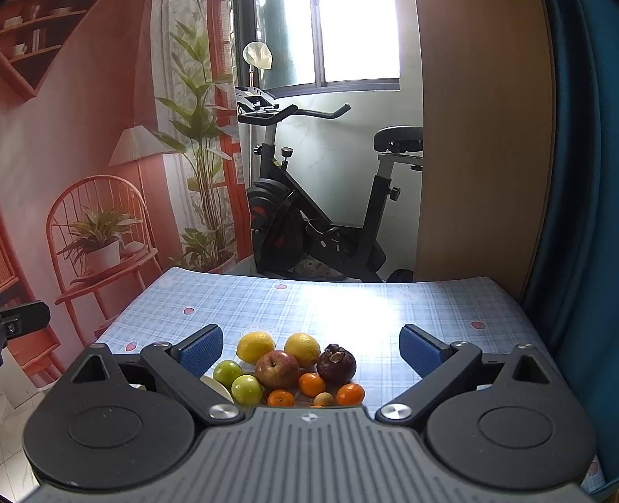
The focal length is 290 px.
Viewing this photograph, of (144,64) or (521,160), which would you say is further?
(144,64)

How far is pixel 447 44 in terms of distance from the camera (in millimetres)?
484

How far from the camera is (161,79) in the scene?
0.861 metres

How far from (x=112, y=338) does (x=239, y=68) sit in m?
1.713

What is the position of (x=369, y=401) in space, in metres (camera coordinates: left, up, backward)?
(-0.089, -0.218, -0.388)

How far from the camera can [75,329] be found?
79.0 cm

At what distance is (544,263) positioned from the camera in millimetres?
517

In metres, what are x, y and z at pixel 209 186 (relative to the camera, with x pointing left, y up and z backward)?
(0.420, 0.276, -1.178)

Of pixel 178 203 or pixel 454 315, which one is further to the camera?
pixel 178 203

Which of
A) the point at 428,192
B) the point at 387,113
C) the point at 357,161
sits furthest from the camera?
the point at 357,161

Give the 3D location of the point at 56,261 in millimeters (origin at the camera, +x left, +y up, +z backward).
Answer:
(832, -28, -710)

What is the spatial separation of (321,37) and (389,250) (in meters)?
1.239

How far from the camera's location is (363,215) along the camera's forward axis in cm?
146.6

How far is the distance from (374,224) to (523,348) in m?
1.088

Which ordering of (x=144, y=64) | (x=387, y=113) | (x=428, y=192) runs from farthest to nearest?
(x=387, y=113)
(x=144, y=64)
(x=428, y=192)

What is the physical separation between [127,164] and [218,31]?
2.273 ft

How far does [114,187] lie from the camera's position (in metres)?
0.842

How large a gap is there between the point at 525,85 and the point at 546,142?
0.422 ft

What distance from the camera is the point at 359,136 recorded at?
130.9 cm

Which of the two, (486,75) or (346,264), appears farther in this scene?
(346,264)

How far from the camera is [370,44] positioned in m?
1.235

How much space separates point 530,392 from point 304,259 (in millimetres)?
1495

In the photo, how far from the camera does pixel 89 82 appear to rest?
2.128 feet
